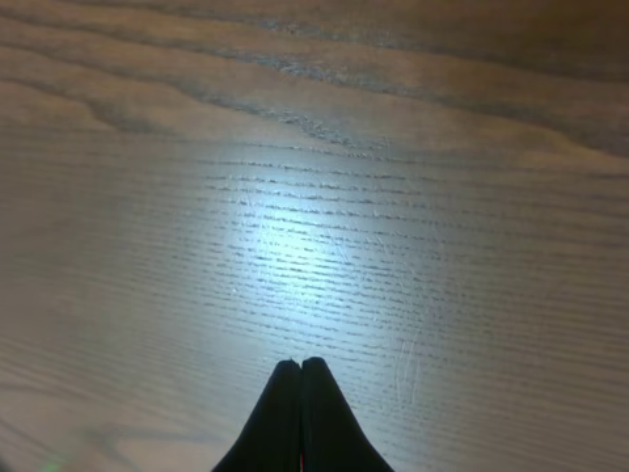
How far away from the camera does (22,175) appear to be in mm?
199

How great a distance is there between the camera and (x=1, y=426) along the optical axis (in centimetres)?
31.8

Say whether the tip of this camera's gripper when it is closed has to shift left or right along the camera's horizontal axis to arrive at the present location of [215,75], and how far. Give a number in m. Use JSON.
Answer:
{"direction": "left", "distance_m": 0.032}

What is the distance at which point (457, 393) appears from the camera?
19.0 centimetres

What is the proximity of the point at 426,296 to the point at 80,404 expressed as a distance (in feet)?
0.787

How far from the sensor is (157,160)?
0.578 feet

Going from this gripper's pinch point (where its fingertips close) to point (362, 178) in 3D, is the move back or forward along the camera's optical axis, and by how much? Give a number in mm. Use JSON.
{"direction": "forward", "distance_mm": 63}

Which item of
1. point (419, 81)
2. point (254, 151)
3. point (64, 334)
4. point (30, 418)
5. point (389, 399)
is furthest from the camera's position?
point (30, 418)

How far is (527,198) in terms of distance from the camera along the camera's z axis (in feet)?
0.481

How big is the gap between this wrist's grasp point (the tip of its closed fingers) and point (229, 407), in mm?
158

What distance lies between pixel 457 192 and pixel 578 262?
0.049 m

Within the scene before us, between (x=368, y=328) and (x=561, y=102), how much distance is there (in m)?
0.110

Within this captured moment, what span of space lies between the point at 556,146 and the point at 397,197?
0.052 meters

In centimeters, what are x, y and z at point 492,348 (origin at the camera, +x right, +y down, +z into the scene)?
(7.2, 4.5, 17.5)

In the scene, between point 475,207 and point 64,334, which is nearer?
point 475,207

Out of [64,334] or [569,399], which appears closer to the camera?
[569,399]

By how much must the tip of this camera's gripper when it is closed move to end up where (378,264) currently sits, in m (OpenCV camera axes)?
(0.030, -0.023, 0.077)

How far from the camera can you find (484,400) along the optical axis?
0.188m

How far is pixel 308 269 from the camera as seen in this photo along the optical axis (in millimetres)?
181

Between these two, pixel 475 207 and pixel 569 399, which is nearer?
pixel 475 207

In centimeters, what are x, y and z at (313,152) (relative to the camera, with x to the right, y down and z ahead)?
(0.0, -3.1, 15.8)

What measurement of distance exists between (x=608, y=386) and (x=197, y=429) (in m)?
0.210

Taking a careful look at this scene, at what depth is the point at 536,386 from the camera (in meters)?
0.178

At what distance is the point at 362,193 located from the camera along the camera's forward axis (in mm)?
160

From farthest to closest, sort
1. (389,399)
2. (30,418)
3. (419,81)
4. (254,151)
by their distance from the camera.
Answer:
(30,418) → (389,399) → (254,151) → (419,81)

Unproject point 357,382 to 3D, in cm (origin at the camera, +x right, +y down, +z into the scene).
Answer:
(2.0, 6.9, 20.2)

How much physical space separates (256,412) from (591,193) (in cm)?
13.0
